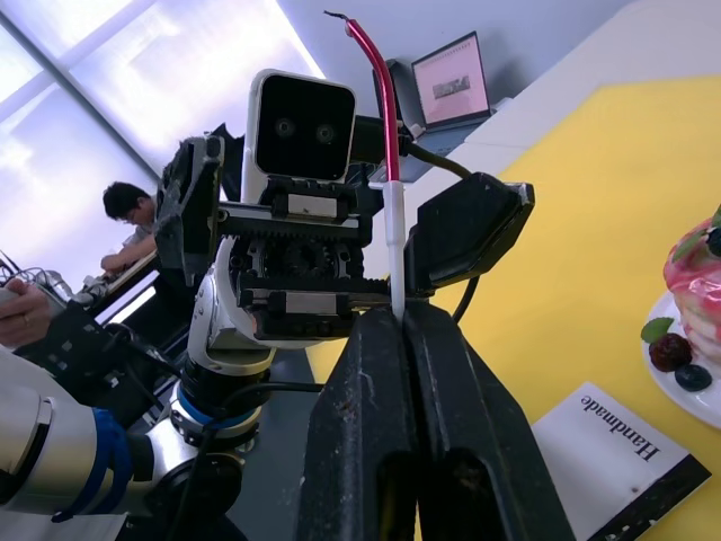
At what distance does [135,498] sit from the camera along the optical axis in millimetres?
288

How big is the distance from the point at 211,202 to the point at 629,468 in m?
0.226

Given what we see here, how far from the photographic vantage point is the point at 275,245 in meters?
0.168

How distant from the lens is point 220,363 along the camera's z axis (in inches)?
10.58

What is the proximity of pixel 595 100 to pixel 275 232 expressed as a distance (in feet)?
1.803

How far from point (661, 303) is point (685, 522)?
0.403 ft

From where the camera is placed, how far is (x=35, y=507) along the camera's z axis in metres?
0.249

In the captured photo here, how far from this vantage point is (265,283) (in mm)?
158

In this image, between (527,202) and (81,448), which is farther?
(81,448)

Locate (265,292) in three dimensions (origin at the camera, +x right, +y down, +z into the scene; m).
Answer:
(-0.034, 0.009, 0.158)

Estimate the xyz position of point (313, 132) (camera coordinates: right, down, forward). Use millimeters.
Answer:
(-21, -58, 193)

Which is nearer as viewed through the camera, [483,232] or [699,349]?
[483,232]

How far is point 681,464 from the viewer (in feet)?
0.660

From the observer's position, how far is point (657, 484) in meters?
0.201

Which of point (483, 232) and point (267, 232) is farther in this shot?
point (267, 232)

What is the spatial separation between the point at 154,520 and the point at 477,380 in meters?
0.316

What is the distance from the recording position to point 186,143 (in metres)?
0.133
